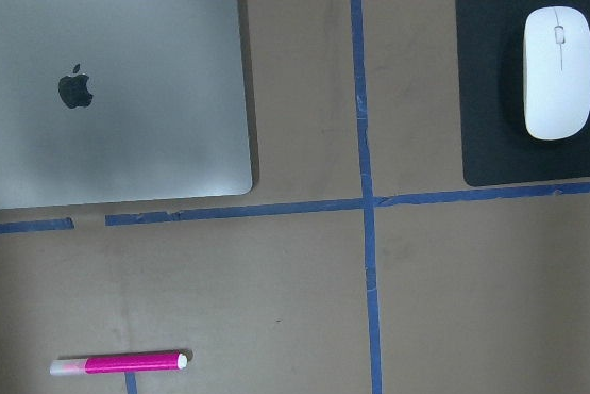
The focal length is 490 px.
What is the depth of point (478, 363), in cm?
49.2
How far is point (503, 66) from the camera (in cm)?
44.5
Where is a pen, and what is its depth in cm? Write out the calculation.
Location: (118, 363)
Endpoints: (51, 366), (187, 360)
Size in pixels = √((187 - 51)² + (366 - 360)²) = 136 px
True size ≈ 13.9 cm
Depth = focal length × true size / size in pixels = 490 × 13.9 / 136 = 50.1 cm
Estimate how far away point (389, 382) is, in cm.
49.7
